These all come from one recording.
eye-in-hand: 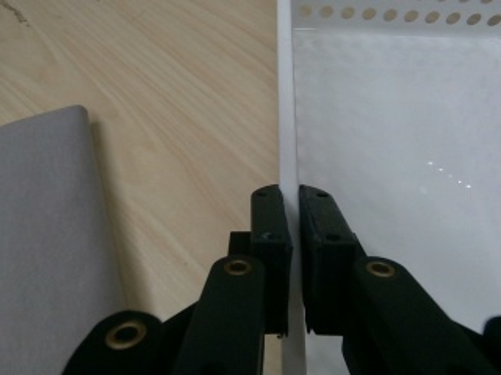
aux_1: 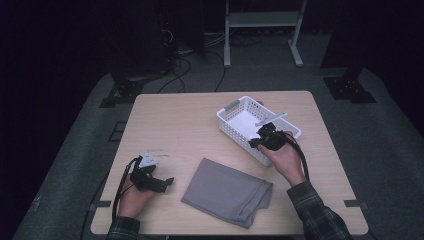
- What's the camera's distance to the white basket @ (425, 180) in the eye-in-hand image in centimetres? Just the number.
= 19.6
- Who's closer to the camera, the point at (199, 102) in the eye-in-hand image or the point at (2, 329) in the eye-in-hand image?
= point at (2, 329) in the eye-in-hand image
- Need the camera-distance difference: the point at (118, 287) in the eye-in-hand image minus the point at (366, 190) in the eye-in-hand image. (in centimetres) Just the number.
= -2.8
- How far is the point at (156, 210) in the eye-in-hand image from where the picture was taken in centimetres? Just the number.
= 19.9
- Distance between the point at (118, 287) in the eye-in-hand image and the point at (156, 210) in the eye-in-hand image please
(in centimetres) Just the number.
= 5.0
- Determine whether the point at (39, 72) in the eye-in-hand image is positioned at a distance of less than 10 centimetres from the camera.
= Nope
